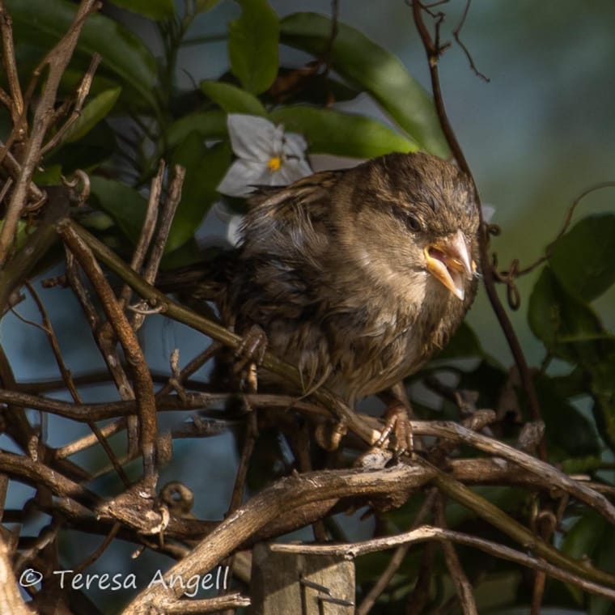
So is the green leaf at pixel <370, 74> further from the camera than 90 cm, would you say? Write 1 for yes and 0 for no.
0
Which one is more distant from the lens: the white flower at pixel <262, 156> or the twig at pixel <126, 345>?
The white flower.
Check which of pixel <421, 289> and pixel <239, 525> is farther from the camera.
Pixel <421, 289>.
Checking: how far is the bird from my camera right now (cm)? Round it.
52 cm.
